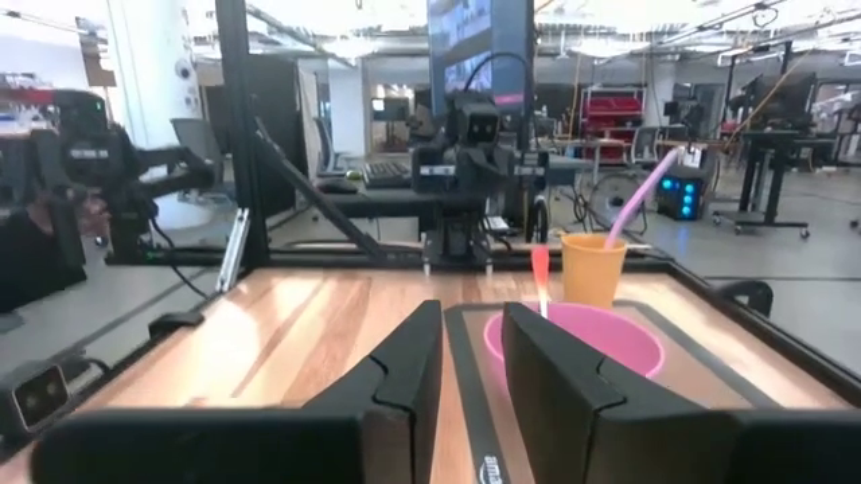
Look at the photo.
Sideways and up-down adjustment to point the claw at the pink bowl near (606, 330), in centimetres?

Right: 16.0 centimeters, then down: 17.2 centimeters

Please estimate how far the pink bowl lies ahead of the gripper tips along its pointing axis. I need it in centimetres.

Approximately 27.5 centimeters

